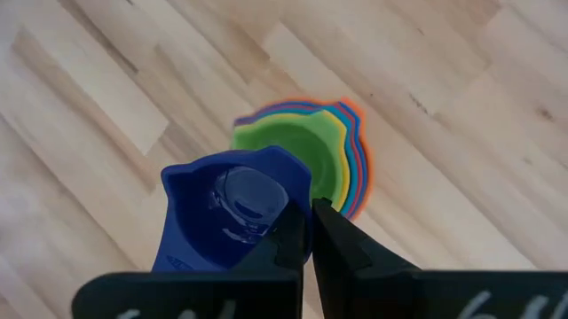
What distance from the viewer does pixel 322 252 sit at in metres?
0.08

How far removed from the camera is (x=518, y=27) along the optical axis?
6.58 inches

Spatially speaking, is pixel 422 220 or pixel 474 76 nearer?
pixel 474 76

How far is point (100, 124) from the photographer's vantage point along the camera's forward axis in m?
0.26

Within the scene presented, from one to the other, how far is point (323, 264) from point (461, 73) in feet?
0.53

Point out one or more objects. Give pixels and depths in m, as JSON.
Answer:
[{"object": "dark blue cup", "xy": [225, 213], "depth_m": 0.123}]

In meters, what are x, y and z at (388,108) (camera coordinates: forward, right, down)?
(0.194, 0.072, -0.036)

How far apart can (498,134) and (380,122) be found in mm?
71

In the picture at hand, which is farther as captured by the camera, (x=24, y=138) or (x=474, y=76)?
(x=24, y=138)

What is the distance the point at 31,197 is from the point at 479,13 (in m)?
0.43

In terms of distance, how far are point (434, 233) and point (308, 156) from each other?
119mm

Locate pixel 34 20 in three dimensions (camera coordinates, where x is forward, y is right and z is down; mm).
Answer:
(264, -229, -130)

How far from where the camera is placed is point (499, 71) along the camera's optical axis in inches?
6.81

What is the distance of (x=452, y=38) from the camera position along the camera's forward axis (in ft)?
0.58

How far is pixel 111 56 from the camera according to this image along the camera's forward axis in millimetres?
247

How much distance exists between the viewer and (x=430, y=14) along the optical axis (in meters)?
0.18

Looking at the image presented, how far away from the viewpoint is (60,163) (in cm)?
28.3

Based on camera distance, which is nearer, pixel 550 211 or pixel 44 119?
pixel 550 211
